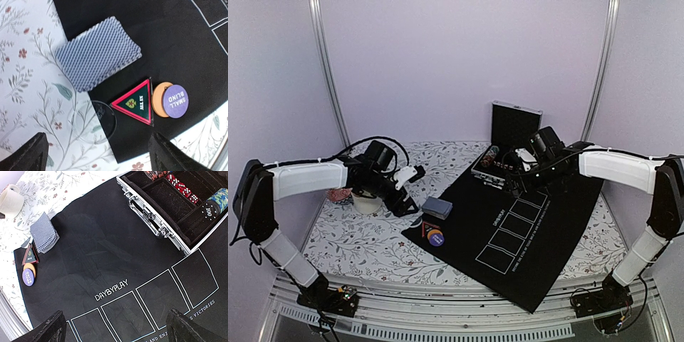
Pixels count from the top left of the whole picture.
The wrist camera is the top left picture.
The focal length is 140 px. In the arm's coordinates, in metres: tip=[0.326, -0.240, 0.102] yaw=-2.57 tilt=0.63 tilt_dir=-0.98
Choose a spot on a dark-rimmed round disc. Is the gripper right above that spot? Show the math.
Dark-rimmed round disc: at (105, 117)
Spot straight below the gripper: (99, 119)
Error right in the image ≈ 0.008 m
Error up in the image ≈ 0.003 m
Image right, in the arm's axes = (cos(yaw), sin(yaw)) = (cos(-2.57), sin(-2.57)) = (-0.841, -0.541)
Image up, in the arm's axes = (-sin(yaw), cos(yaw)) = (0.541, -0.841)
Move = error right * image right + error up * image up = 0.008 * (-0.841, -0.541) + 0.003 * (0.541, -0.841) = (-0.005, -0.007) m
New position = tip + move = (0.326, -0.240) + (-0.005, -0.007) = (0.321, -0.247) m
Length of the move = sqrt((-0.005)^2 + (-0.007)^2) = 0.009 m
Lined up (within 0.02 m)? 0.009 < 0.02, so yes
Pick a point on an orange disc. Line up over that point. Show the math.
Orange disc: at (157, 99)
Spot straight below the gripper: (99, 119)
Error right in the image ≈ 0.078 m
Error up in the image ≈ 0.026 m
Image right, in the arm's axes = (cos(yaw), sin(yaw)) = (cos(-2.57), sin(-2.57)) = (-0.841, -0.541)
Image up, in the arm's axes = (-sin(yaw), cos(yaw)) = (0.541, -0.841)
Move = error right * image right + error up * image up = 0.078 * (-0.841, -0.541) + 0.026 * (0.541, -0.841) = (-0.052, -0.064) m
New position = tip + move = (0.326, -0.240) + (-0.052, -0.064) = (0.274, -0.304) m
Length of the move = sqrt((-0.052)^2 + (-0.064)^2) = 0.082 m
Lined up already (within 0.02 m)? 0.082 >= 0.02, so no
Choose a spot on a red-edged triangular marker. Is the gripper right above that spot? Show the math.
Red-edged triangular marker: at (134, 105)
Spot straight below the gripper: (99, 119)
Error right in the image ≈ 0.047 m
Error up in the image ≈ 0.020 m
Image right, in the arm's axes = (cos(yaw), sin(yaw)) = (cos(-2.57), sin(-2.57)) = (-0.841, -0.541)
Image up, in the arm's axes = (-sin(yaw), cos(yaw)) = (0.541, -0.841)
Move = error right * image right + error up * image up = 0.047 * (-0.841, -0.541) + 0.020 * (0.541, -0.841) = (-0.029, -0.042) m
New position = tip + move = (0.326, -0.240) + (-0.029, -0.042) = (0.297, -0.282) m
Length of the move = sqrt((-0.029)^2 + (-0.042)^2) = 0.051 m
Lined up (within 0.02 m)? 0.051 >= 0.02, so no
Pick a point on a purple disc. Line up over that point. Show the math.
Purple disc: at (175, 101)
Spot straight below the gripper: (99, 119)
Error right in the image ≈ 0.105 m
Error up in the image ≈ 0.021 m
Image right, in the arm's axes = (cos(yaw), sin(yaw)) = (cos(-2.57), sin(-2.57)) = (-0.841, -0.541)
Image up, in the arm's axes = (-sin(yaw), cos(yaw)) = (0.541, -0.841)
Move = error right * image right + error up * image up = 0.105 * (-0.841, -0.541) + 0.021 * (0.541, -0.841) = (-0.077, -0.074) m
New position = tip + move = (0.326, -0.240) + (-0.077, -0.074) = (0.249, -0.314) m
Length of the move = sqrt((-0.077)^2 + (-0.074)^2) = 0.107 m
Lined up already (within 0.02 m)? 0.107 >= 0.02, so no
